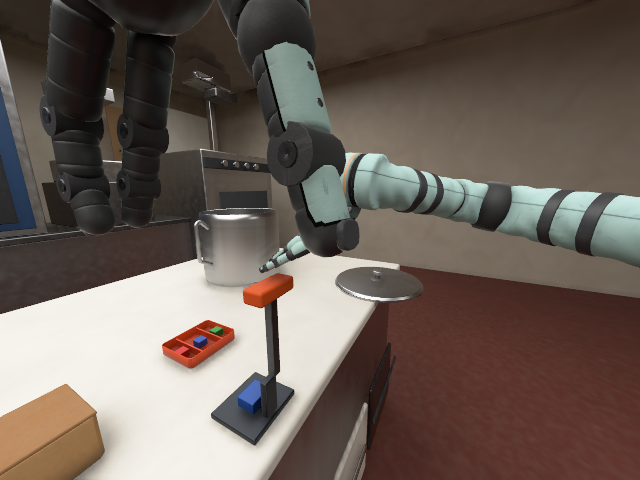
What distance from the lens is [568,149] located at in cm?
284.9

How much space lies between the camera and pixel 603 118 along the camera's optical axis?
267.5cm

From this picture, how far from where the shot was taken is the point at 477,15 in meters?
2.764

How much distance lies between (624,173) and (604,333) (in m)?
1.868

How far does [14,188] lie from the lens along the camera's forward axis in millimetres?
1700

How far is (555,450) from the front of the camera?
1.196m

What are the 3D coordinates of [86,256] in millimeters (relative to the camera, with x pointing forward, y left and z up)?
(2088, 2022, -143)

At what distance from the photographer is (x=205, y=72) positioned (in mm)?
3592

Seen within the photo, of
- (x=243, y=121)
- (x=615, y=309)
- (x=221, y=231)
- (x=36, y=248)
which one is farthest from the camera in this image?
(x=243, y=121)

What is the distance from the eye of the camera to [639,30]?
8.033 ft

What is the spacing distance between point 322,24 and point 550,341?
4036 mm

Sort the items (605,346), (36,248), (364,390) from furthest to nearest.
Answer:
(605,346) > (36,248) > (364,390)

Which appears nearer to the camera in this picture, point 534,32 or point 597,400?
point 597,400

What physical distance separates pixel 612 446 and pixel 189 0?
219.4 cm

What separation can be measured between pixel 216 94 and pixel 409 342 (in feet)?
13.249

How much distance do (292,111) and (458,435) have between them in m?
1.775

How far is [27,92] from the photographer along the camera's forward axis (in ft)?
10.395

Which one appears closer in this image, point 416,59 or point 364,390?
point 364,390

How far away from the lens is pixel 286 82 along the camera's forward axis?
0.052 m

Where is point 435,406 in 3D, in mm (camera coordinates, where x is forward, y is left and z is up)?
(1440, -690, -995)

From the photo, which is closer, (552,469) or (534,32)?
(552,469)

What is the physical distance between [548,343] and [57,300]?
125.18 inches

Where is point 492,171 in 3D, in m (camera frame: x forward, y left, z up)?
(3.226, -2.308, 0.917)
